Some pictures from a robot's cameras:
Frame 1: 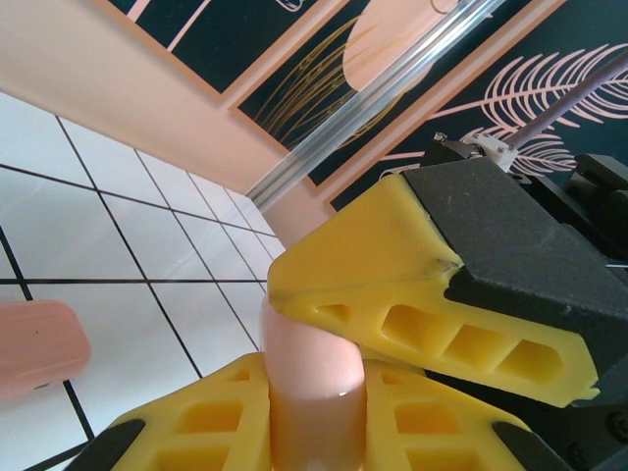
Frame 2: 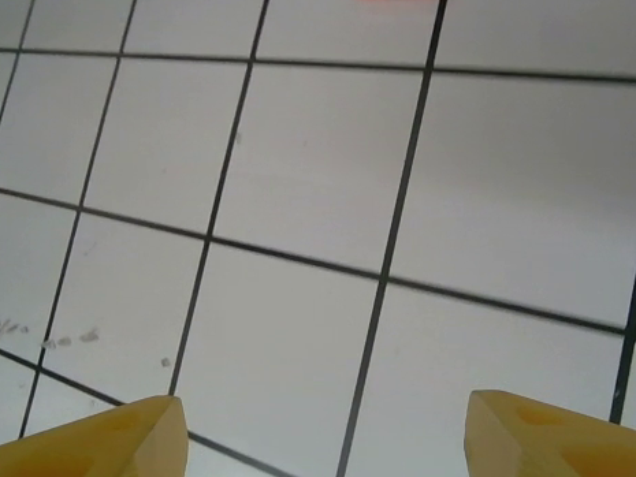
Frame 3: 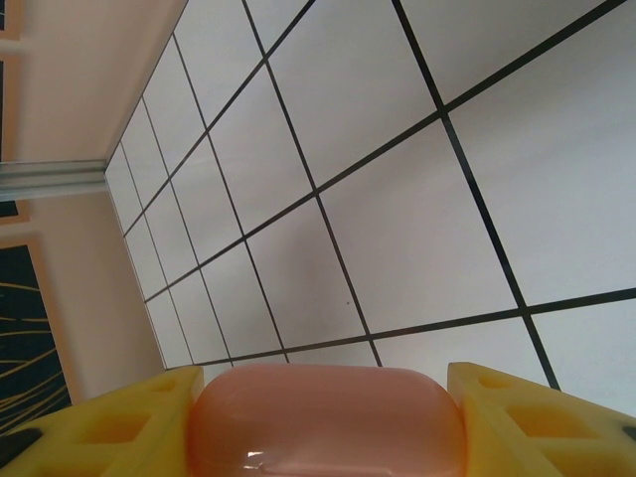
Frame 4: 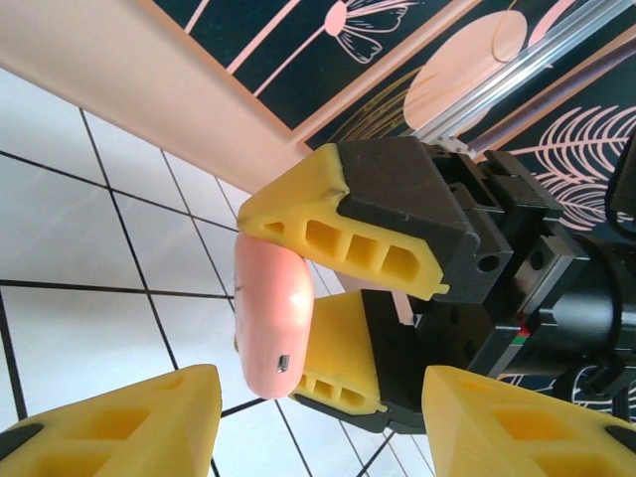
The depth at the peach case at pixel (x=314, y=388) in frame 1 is 2.8 in.
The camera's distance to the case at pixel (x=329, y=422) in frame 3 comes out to 3.0 in.
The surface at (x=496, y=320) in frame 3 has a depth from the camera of 7.4 in.
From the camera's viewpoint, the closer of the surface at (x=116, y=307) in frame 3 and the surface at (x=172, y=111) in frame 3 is the surface at (x=172, y=111) in frame 3.
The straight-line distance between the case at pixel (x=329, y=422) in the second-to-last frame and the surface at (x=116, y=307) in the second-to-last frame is 23.7 in.
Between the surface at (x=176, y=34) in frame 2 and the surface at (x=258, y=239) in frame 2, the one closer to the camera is the surface at (x=258, y=239) in frame 2.
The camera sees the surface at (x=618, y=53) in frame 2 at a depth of 8.7 in.
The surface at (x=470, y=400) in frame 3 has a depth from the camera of 2.9 in.
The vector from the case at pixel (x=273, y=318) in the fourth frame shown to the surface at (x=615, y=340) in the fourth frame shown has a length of 4.7 in.
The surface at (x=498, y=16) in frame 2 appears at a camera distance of 9.5 in.
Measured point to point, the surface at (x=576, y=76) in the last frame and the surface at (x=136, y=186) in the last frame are 30.7 in apart.
